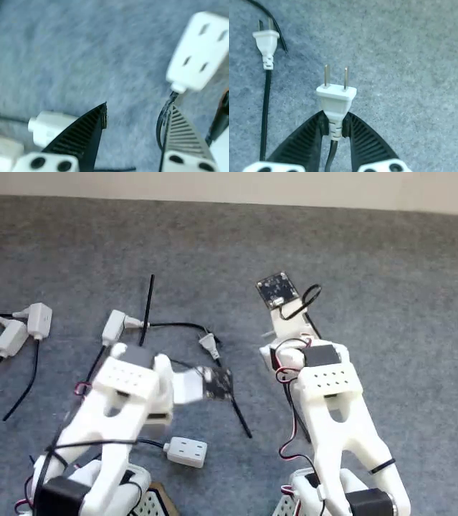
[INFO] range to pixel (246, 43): 173 millimeters.
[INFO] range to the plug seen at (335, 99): 106 millimeters.
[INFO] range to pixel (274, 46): 172 millimeters.
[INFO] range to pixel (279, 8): 181 millimeters.
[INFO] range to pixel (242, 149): 167 millimeters.
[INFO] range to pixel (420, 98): 199 millimeters.
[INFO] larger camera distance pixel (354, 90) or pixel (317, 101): Pixel (317, 101).
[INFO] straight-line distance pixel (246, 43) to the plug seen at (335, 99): 132 millimeters.
